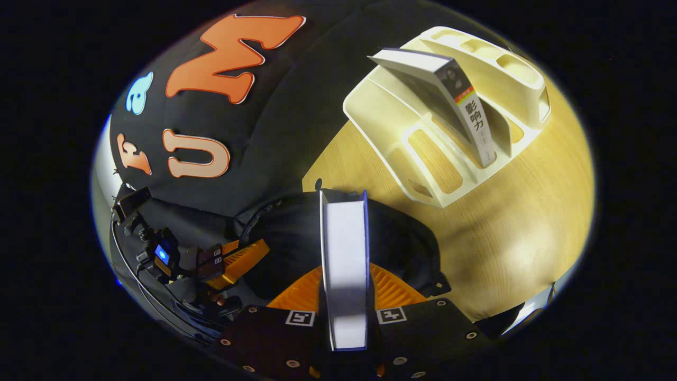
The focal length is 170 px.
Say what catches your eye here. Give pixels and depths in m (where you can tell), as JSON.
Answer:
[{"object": "blue-cover book", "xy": [345, 264], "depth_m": 0.122}, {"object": "tabletop", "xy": [519, 233]}]

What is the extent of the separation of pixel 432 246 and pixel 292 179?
743 millimetres

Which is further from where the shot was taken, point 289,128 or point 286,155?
point 286,155

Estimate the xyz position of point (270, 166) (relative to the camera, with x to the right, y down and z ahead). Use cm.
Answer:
(-31.0, -14.2, 70.0)

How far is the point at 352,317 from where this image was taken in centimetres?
10.1

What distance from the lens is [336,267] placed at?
121 mm

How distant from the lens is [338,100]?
0.49 m

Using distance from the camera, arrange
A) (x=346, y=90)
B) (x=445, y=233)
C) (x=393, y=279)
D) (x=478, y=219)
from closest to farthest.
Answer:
(x=393, y=279) < (x=478, y=219) < (x=445, y=233) < (x=346, y=90)

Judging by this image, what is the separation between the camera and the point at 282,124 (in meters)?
0.51

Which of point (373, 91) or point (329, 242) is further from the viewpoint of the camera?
point (373, 91)

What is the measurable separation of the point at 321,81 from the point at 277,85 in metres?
0.13

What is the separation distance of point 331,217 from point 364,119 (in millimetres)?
280

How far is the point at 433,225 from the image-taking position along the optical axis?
0.31 metres

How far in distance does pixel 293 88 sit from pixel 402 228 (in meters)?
0.51

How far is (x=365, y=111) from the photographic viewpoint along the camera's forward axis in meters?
0.32

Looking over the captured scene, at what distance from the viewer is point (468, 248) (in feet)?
0.79

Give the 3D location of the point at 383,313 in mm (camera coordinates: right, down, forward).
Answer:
(22, 66, 62)

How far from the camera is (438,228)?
0.30 meters
